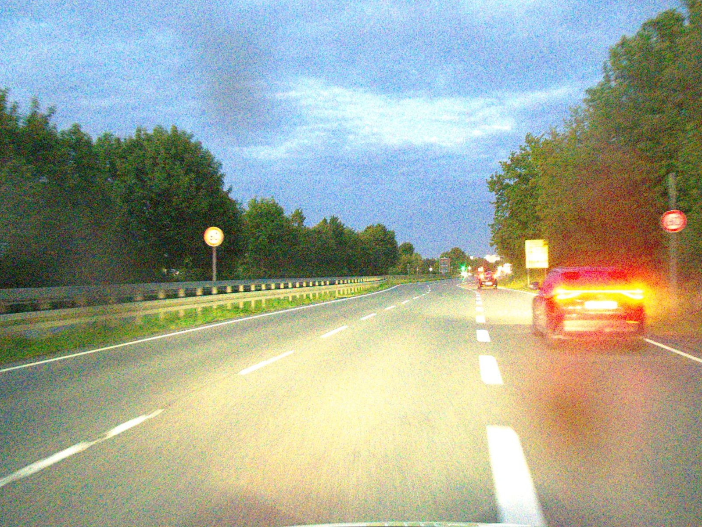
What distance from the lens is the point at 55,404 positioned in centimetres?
824

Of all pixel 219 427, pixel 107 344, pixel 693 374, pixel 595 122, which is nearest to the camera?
pixel 219 427

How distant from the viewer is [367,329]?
18.3 metres

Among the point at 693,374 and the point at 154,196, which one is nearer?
the point at 693,374

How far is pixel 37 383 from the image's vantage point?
388 inches

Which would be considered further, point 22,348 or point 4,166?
point 4,166

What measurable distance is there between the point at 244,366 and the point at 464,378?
3575 millimetres

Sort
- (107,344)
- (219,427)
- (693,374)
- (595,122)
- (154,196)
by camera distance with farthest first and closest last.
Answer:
(154,196) → (595,122) → (107,344) → (693,374) → (219,427)

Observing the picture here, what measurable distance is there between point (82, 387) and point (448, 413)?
4.89 metres

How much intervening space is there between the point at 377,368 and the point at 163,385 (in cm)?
332

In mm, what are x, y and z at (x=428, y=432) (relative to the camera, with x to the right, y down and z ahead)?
(734, 1524, 6695)

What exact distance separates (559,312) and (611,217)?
35.9 metres

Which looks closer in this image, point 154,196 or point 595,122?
point 595,122

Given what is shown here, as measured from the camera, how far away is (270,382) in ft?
31.6

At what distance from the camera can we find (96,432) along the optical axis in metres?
6.78

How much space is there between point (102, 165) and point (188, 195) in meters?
6.96

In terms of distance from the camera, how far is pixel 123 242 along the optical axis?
5372cm

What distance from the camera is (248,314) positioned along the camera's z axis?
23.9 meters

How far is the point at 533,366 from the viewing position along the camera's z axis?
11290 millimetres

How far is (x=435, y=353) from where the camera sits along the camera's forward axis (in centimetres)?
1309

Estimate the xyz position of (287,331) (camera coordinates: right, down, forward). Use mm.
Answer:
(-1572, 1613, 17636)

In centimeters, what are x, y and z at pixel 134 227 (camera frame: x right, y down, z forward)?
(-1608, -253, 5342)

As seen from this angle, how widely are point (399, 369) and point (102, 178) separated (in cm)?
4953
